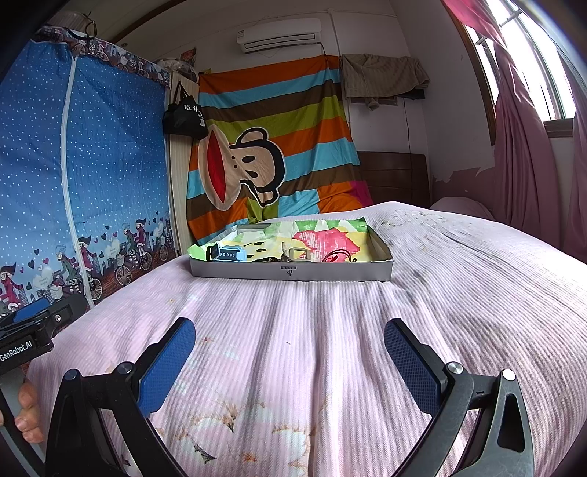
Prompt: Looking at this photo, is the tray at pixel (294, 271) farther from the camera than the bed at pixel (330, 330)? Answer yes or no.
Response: Yes.

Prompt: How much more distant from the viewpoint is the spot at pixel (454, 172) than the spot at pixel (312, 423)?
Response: 43.9 inches.

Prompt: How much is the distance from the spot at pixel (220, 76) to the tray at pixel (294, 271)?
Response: 80.6 inches.

